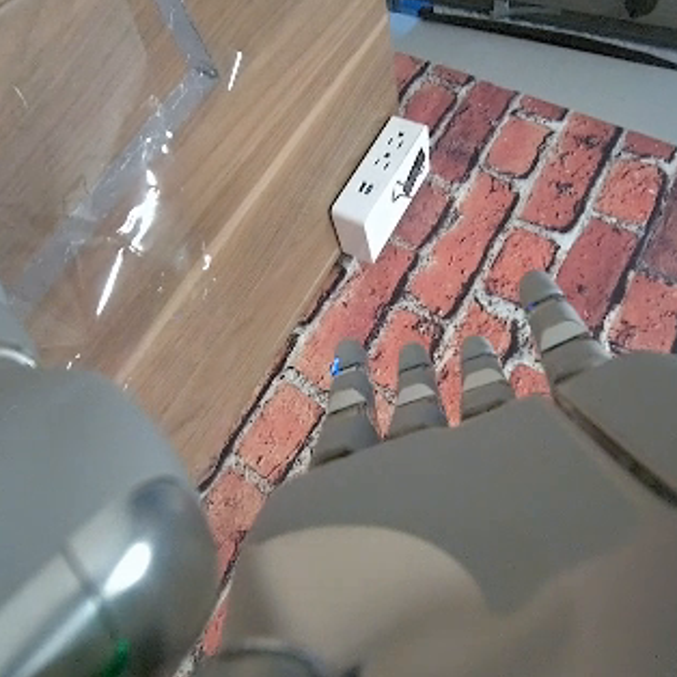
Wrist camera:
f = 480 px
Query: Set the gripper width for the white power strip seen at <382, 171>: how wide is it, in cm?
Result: 7cm
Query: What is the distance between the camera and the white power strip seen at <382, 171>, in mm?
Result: 514mm
